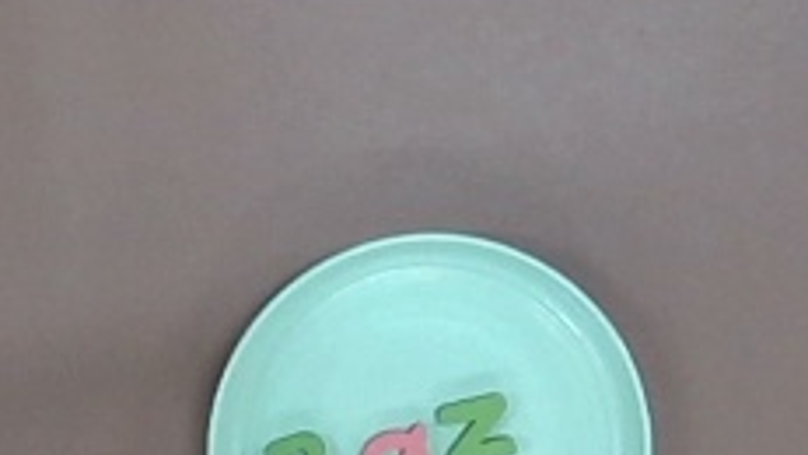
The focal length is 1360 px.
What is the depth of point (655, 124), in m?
0.623
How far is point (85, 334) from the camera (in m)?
0.619
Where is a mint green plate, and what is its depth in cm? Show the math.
Location: (428, 425)
Endpoints: (208, 453), (648, 453)
Size in pixels = 648 - 208 = 440 px
True size: about 19.7 cm
Depth = focal length * true size / size in pixels = 1360 * 19.7 / 440 = 60.9 cm
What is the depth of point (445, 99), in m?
0.619
